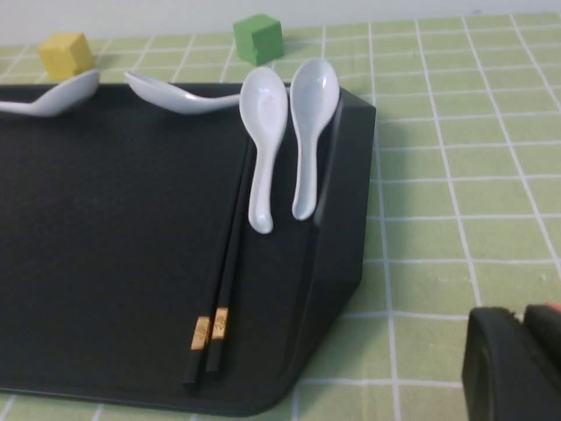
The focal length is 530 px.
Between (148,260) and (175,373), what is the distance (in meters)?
0.08

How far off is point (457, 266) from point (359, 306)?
0.203 ft

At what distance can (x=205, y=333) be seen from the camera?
271 millimetres

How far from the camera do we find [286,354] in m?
0.26

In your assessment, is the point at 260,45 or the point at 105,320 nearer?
the point at 105,320

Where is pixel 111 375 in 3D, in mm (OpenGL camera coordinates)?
(-84, -82, -264)

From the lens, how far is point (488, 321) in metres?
0.11

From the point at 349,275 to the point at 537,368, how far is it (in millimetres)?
178

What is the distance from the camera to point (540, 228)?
12.18 inches

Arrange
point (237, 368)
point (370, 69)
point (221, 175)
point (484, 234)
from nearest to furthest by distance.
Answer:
point (237, 368)
point (484, 234)
point (221, 175)
point (370, 69)

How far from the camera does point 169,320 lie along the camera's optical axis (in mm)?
284

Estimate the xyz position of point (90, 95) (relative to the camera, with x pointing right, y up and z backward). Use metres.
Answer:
(-0.157, 0.095, -0.444)

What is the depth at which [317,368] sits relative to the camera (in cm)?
25.8

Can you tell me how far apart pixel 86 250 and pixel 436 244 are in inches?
8.36

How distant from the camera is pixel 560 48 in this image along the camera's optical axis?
0.46 m

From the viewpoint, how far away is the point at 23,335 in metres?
0.29

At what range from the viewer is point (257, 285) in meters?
0.30

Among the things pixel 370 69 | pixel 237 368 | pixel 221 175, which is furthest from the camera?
pixel 370 69

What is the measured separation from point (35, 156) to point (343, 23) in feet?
1.05

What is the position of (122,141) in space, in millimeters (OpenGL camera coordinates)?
(-122, 53, -412)

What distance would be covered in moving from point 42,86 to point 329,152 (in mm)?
275

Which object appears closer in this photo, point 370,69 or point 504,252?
point 504,252

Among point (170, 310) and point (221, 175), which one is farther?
point (221, 175)
